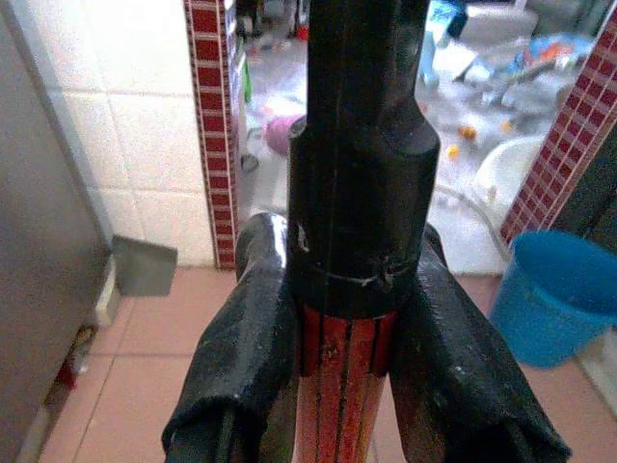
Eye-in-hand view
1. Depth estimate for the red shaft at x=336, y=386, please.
80 millimeters
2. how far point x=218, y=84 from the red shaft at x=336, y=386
763 millimeters
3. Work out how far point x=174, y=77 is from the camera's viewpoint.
741 millimeters
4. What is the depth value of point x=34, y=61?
710 millimeters
